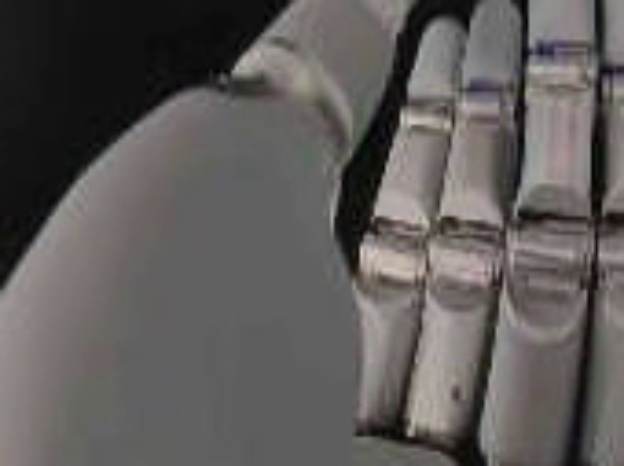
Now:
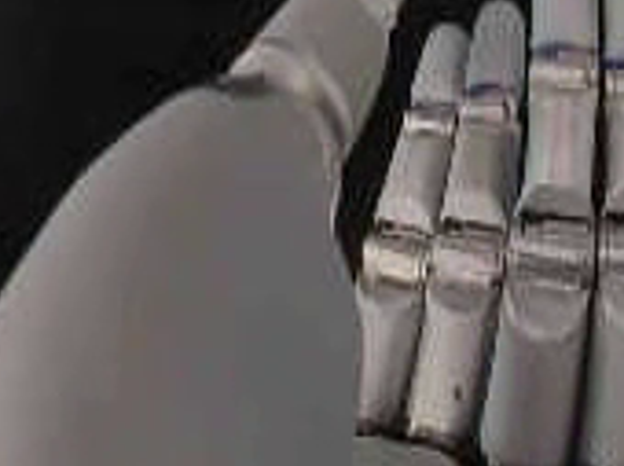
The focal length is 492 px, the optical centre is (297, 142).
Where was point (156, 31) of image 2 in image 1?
[182, 0]
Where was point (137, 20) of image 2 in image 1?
out of view
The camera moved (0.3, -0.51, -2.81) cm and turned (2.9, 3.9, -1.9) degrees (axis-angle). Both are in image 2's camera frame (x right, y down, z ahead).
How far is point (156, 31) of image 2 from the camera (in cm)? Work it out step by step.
Match in image 1: (182, 0)
Lens distortion: too large to triangulate
Estimated depth ≈ 88.5 cm
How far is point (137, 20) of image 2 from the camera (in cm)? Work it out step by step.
Match in image 1: out of view, so can't triangulate
Estimated depth ≈ 90.6 cm
